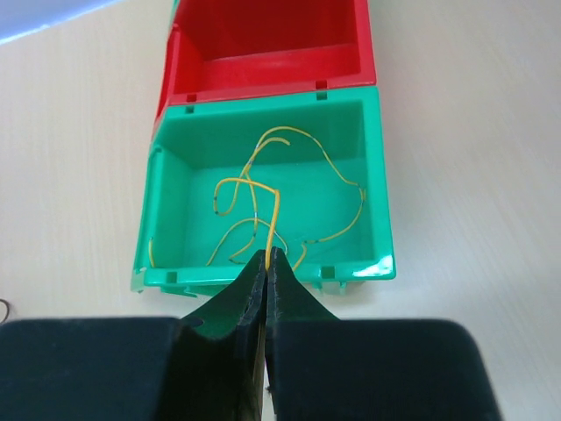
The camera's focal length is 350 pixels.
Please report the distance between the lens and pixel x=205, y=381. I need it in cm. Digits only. 4
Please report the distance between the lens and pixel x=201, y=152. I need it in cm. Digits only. 27
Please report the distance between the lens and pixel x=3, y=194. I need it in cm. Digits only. 33
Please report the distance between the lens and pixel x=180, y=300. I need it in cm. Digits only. 27
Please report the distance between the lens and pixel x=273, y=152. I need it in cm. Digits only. 27
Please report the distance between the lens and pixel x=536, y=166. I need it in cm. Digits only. 26
